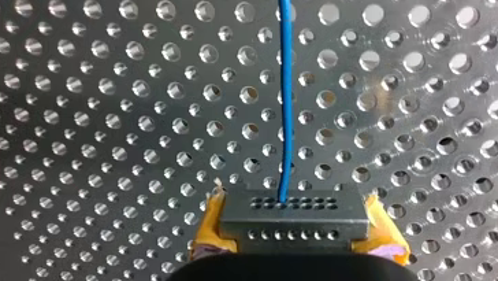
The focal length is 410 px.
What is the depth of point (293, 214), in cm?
12.2
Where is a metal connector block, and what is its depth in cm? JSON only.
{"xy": [315, 224], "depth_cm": 11.9}
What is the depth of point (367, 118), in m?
0.206
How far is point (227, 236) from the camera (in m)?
0.123
